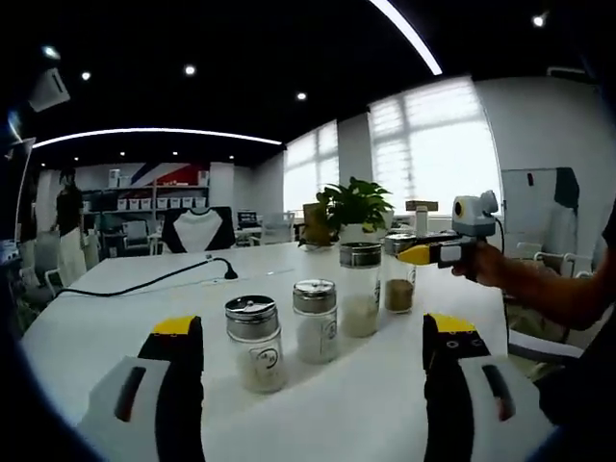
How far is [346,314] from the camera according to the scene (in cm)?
24.7

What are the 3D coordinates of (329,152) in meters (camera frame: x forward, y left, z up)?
(3.346, -0.264, 1.341)

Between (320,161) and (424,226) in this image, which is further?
(320,161)

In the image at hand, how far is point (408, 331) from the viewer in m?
0.23

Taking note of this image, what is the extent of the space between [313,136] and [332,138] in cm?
56.0

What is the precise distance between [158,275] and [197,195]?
15.402 ft

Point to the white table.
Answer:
(115,318)

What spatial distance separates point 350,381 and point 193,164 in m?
5.60

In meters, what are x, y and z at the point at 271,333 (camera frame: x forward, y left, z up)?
(0.141, 0.033, -0.081)

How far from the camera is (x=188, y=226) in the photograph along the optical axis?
104.6 cm

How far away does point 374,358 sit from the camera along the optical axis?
187mm

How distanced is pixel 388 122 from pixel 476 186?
1481mm

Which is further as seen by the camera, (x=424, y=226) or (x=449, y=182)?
(x=449, y=182)

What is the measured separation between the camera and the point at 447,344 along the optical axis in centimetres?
6.3

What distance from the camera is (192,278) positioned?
1.602ft

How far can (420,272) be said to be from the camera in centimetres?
51.9

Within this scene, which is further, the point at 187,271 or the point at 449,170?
the point at 449,170

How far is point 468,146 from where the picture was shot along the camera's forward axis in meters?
1.64

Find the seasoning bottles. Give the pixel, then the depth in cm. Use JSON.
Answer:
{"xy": [255, 344], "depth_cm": 13.2}
